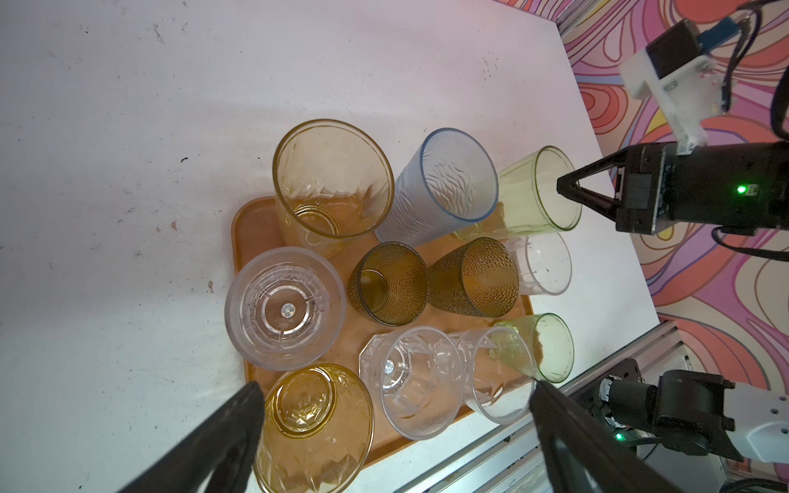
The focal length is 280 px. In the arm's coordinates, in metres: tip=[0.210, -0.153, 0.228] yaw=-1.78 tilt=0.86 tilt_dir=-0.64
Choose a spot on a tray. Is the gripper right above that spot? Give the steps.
Tray: pixel (256, 235)
Going straight down, the gripper lands at: (301, 355)
Error right in the picture: about -0.056 m
Error up in the picture: about 0.113 m
Picture right, in the arm's axes = (cos(yaw), sin(yaw)) = (cos(-1.78), sin(-1.78)) = (-0.208, -0.978)
Picture up, in the arm's axes = (-sin(yaw), cos(yaw)) = (0.978, -0.208)
Move = error right * picture right + error up * picture up = -0.056 * (-0.208, -0.978) + 0.113 * (0.978, -0.208) = (0.122, 0.031) m
Target = tip + move = (0.210, -0.153) + (0.122, 0.031) = (0.332, -0.122) m
Length of the move = sqrt(0.122^2 + 0.031^2) = 0.126 m
Lined up (within 0.02 m)? 0.126 >= 0.02, so no
